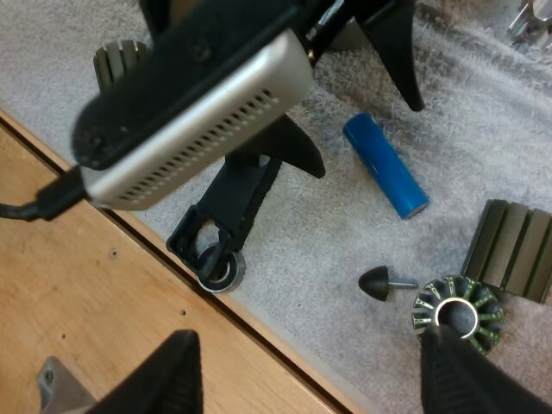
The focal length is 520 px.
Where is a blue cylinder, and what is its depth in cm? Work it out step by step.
Position in the image: (365, 135)
Endpoints: (352, 117), (417, 212)
Span in pixels = √((417 − 352)² + (212 − 117)²) = 115 px
Physical span ≈ 6.6 cm
Distance = focal length × physical span ÷ span in pixels = 520 × 6.6 ÷ 115 = 29.8 cm
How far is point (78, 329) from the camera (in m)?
0.365
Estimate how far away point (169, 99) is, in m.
0.154
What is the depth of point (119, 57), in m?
0.347
